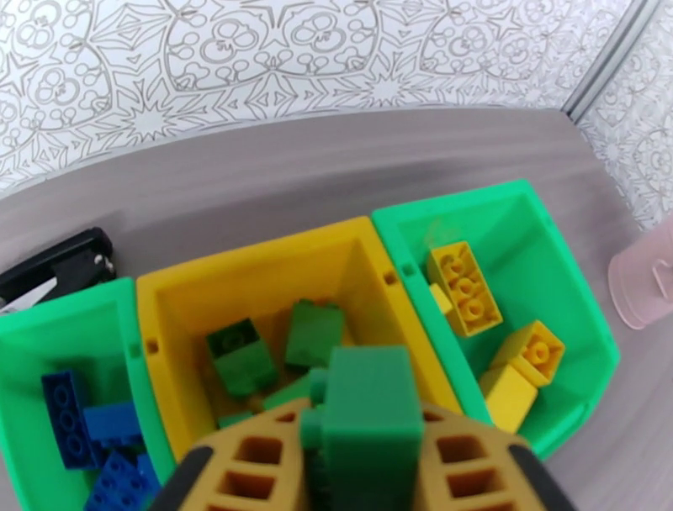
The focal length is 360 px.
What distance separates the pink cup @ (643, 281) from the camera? about 9.5 inches
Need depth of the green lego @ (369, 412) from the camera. about 2.4 inches
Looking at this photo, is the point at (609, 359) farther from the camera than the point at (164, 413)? yes
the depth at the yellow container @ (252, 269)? about 6.3 inches
